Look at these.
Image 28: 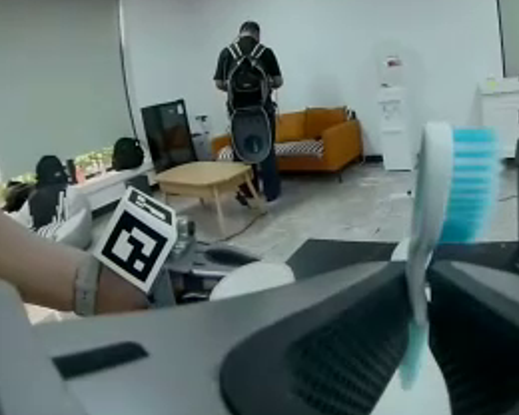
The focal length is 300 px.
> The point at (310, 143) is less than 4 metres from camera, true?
Yes.
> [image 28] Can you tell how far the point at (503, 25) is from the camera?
About 1.77 metres.
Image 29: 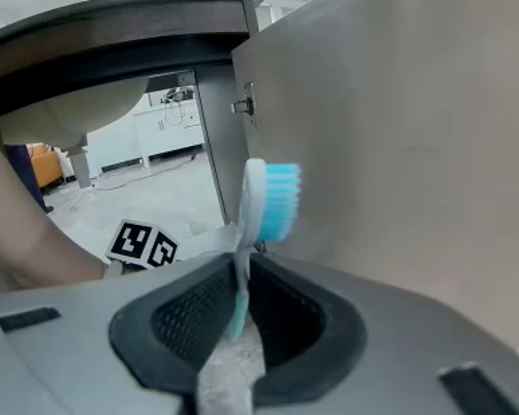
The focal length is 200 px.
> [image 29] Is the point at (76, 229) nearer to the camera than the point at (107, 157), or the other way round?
The point at (76, 229).
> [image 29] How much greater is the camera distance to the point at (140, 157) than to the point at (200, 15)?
About 2.22 metres.
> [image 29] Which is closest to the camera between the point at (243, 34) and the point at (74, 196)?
The point at (243, 34).
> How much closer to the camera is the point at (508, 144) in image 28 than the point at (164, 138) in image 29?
0.59 metres.
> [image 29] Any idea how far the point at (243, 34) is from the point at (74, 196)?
About 2.94 metres.
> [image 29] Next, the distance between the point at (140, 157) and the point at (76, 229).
About 1.46 metres.
